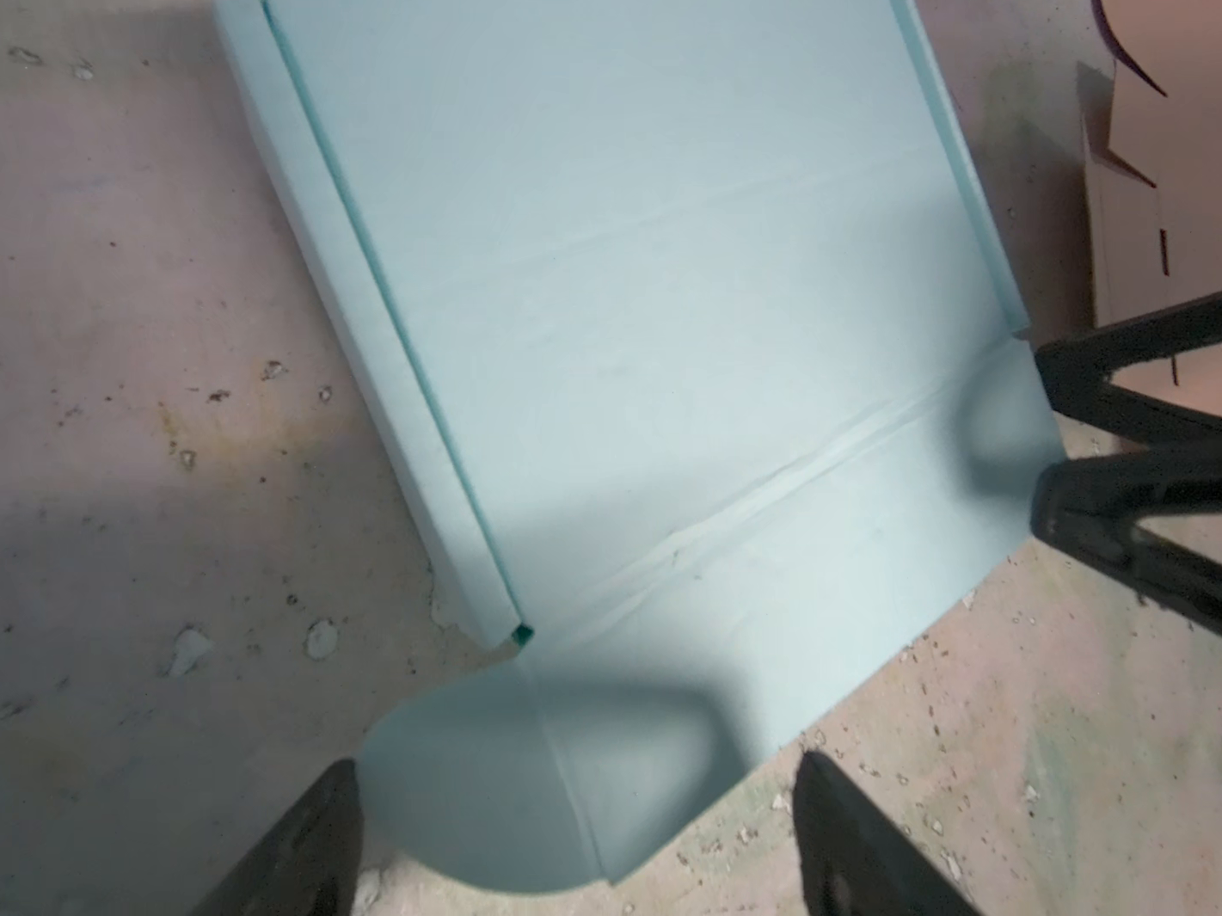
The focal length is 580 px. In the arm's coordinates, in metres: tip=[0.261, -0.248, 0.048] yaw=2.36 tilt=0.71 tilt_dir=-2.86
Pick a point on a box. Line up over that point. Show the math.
Box: at (629, 259)
Where the gripper would land: (569, 783)
Gap right in the image ≈ 0.011 m
Gap up in the image ≈ 0.084 m
Image right, in the arm's axes = (cos(yaw), sin(yaw)) = (cos(2.36), sin(2.36)) = (-0.710, 0.704)
Image up, in the arm's axes = (-sin(yaw), cos(yaw)) = (-0.704, -0.710)
Move = gap right * image right + gap up * image up = 0.011 * (-0.710, 0.704) + 0.084 * (-0.704, -0.710) = (-0.067, -0.052) m
Target = tip + move = (0.261, -0.248) + (-0.067, -0.052) = (0.194, -0.300) m
Length of the move = sqrt((-0.067)^2 + (-0.052)^2) = 0.085 m
Already lined up (within 0.02 m)? 0.085 >= 0.02, so no
